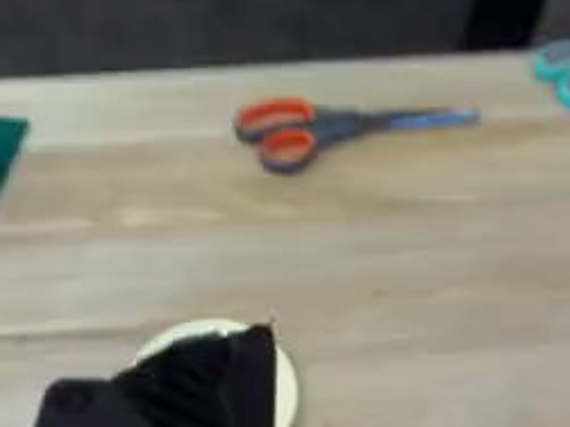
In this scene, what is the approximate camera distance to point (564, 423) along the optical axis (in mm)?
539

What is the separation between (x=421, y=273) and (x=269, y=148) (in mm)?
164

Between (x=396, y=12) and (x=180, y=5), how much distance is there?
0.58 m

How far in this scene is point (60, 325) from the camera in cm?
57.5

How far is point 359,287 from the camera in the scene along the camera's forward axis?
605 mm

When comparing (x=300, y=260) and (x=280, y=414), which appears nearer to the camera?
(x=280, y=414)

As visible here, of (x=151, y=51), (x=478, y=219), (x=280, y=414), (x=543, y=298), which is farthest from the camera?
(x=151, y=51)

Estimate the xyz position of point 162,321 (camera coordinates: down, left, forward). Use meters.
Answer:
(0.077, 0.087, 0.581)

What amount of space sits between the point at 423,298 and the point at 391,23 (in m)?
1.77

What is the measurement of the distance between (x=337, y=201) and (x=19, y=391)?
28.0 cm

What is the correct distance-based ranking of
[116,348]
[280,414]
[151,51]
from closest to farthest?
1. [280,414]
2. [116,348]
3. [151,51]

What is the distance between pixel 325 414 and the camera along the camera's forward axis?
0.54 meters

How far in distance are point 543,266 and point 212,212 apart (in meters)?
0.26

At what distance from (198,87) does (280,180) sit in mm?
130

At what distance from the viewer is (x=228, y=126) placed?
709 mm

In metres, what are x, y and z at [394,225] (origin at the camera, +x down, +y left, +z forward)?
(0.010, -0.085, 0.644)

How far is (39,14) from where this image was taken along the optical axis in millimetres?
2259

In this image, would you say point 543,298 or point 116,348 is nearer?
point 116,348

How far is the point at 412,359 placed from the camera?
566 mm

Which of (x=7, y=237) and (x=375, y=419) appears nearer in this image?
(x=375, y=419)

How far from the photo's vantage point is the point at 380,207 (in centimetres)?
65.5

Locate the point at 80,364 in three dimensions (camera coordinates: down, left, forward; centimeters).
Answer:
(10.3, 14.0, 55.6)

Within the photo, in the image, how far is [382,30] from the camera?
225.3 cm
